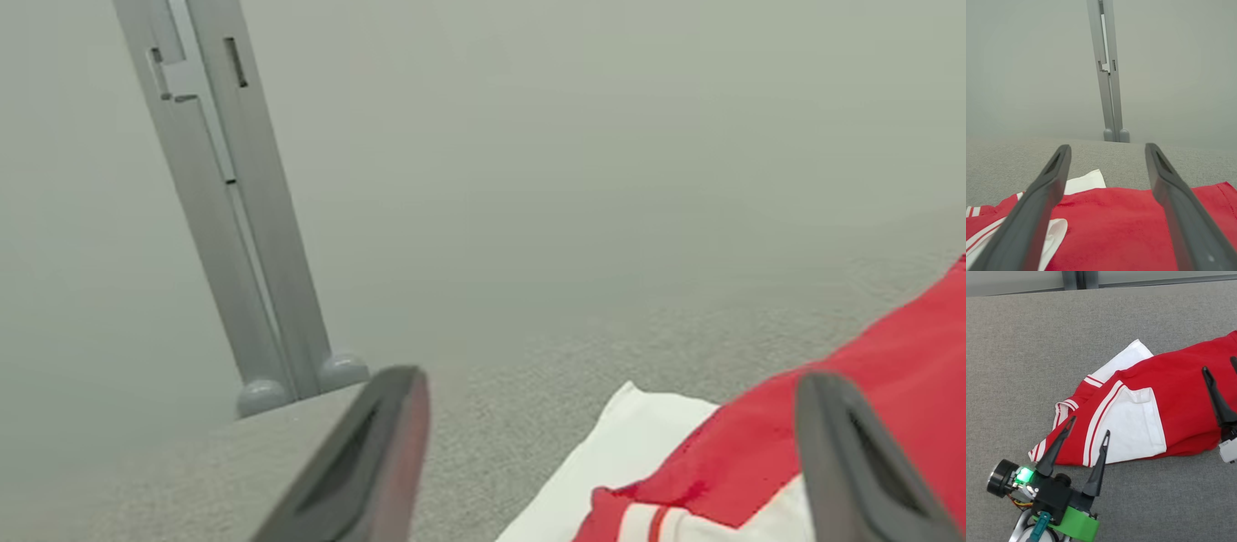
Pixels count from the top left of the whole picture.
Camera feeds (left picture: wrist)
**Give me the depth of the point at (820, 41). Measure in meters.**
0.836 meters

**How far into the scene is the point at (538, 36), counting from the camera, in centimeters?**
74.3 centimeters

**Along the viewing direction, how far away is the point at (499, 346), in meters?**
0.447 meters

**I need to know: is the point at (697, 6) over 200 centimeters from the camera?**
no

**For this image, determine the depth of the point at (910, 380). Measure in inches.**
11.5 inches

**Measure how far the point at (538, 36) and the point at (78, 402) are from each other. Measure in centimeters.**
45.9 centimeters

